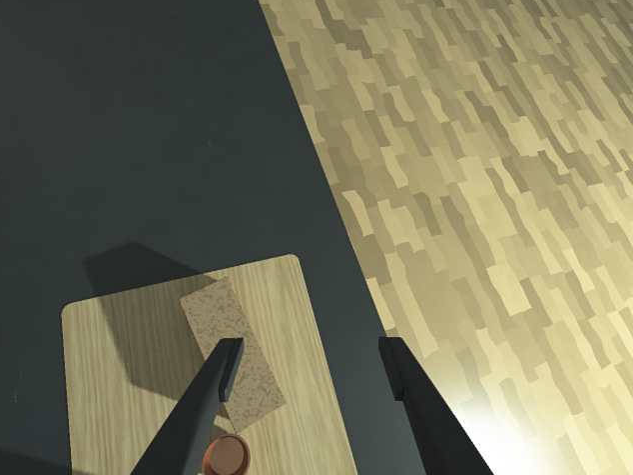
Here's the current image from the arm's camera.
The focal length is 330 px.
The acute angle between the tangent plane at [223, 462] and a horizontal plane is 0 degrees.
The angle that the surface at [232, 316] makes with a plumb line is 90 degrees.
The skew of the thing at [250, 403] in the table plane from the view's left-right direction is 61 degrees.
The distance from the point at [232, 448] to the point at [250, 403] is 0.09 meters.
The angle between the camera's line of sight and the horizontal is 67 degrees.
